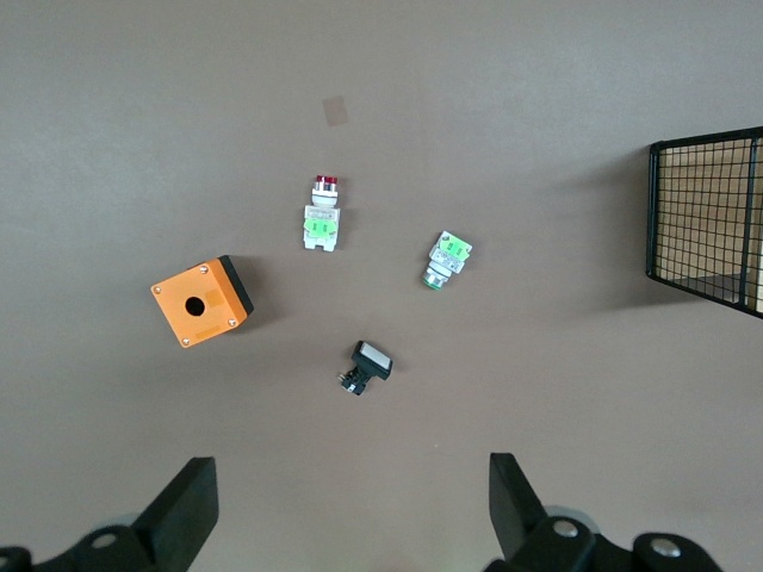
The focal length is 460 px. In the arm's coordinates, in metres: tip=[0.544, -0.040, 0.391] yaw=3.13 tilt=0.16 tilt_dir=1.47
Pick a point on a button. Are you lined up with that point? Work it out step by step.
Button: pixel (323, 213)
Where the gripper would land: (380, 262)
Error right in the image ≈ -0.061 m
Error up in the image ≈ 0.061 m
Image right, in the arm's axes = (cos(yaw), sin(yaw)) = (cos(3.13), sin(3.13)) = (-1.000, 0.012)
Image up, in the arm's axes = (-sin(yaw), cos(yaw)) = (-0.012, -1.000)
Move = error right × image right + error up × image up = -0.061 × (-1.000, 0.012) + 0.061 × (-0.012, -1.000) = (0.060, -0.062) m
Goal = tip + move = (0.544, -0.040) + (0.060, -0.062) = (0.604, -0.102) m
Distance to move = √(0.060² + (-0.062)²) = 0.086 m
Lined up (within 0.02 m)? 0.086 ≥ 0.02, so no
